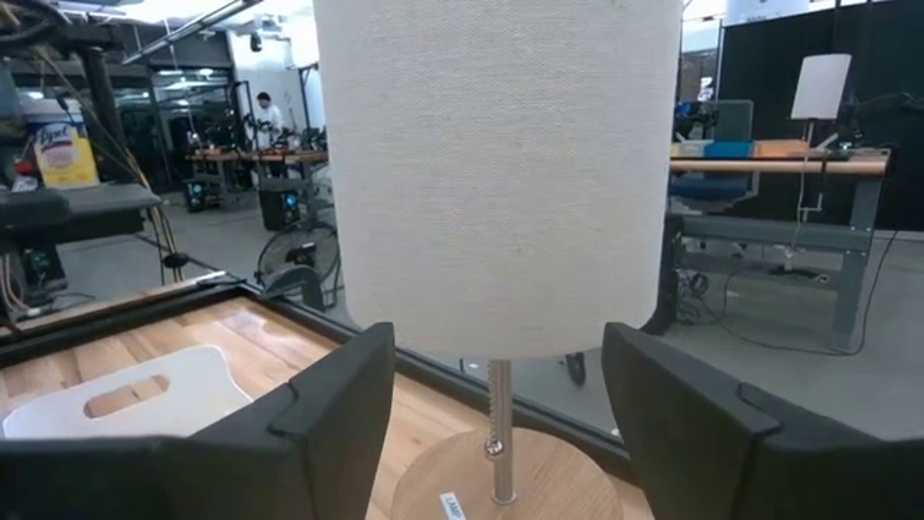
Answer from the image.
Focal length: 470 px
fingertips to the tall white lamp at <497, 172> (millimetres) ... 87
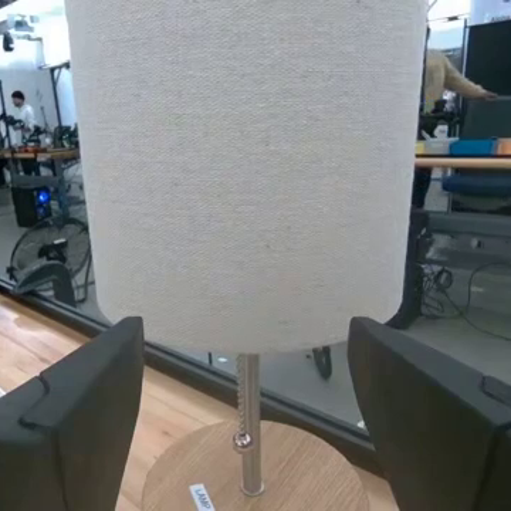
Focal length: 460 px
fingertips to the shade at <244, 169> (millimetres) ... 87
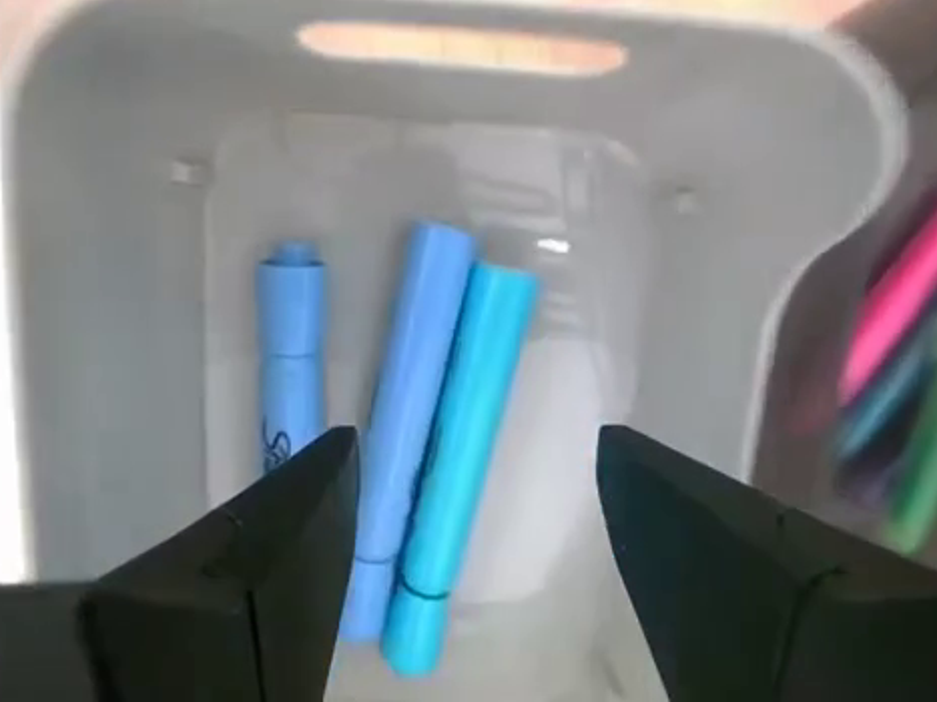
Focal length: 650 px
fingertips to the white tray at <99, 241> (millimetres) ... 82
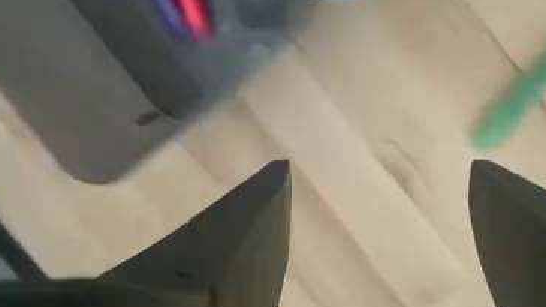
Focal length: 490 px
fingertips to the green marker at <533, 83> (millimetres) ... 175
